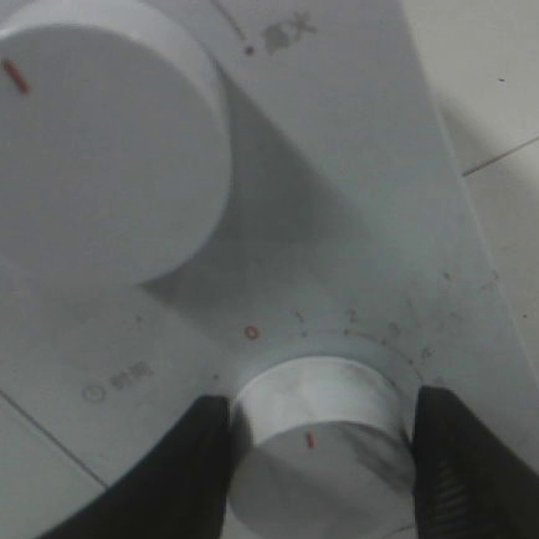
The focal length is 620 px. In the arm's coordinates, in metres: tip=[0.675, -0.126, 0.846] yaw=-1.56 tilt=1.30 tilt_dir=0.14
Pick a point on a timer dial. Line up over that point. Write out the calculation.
Timer dial: pixel (314, 484)
Where the gripper would land: (318, 435)
Gap right in the picture ≈ -0.001 m
Gap up in the picture ≈ -0.010 m
Picture right, in the arm's axes = (cos(yaw), sin(yaw)) = (cos(-1.56), sin(-1.56)) = (0.011, -1.000)
Picture up, in the arm's axes = (-sin(yaw), cos(yaw)) = (1.000, 0.011)
Move = gap right × picture right + gap up × picture up = -0.001 × (0.011, -1.000) + (-0.010) × (1.000, 0.011) = (-0.010, 0.001) m
Target = tip + move = (0.675, -0.126) + (-0.010, 0.001) = (0.665, -0.125) m
Length of the move = √((-0.010)² + 0.001²) = 0.010 m
Lined up before moving (within 0.02 m)? 0.010 < 0.02, so yes
